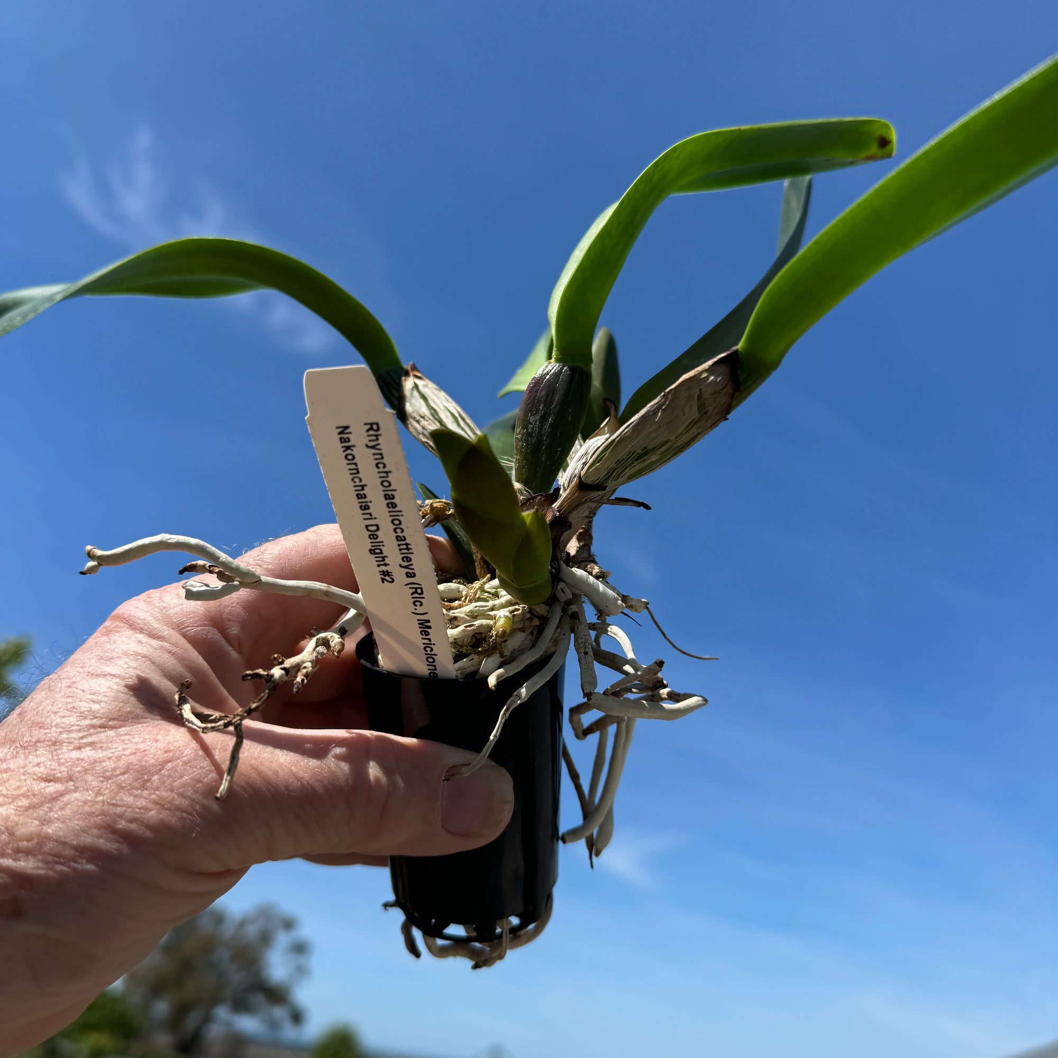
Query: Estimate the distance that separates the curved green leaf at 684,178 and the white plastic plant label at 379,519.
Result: 122 millimetres
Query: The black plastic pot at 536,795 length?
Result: 65 millimetres
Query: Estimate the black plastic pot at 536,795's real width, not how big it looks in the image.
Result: 45 millimetres
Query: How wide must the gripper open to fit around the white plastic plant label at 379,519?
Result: 17 millimetres
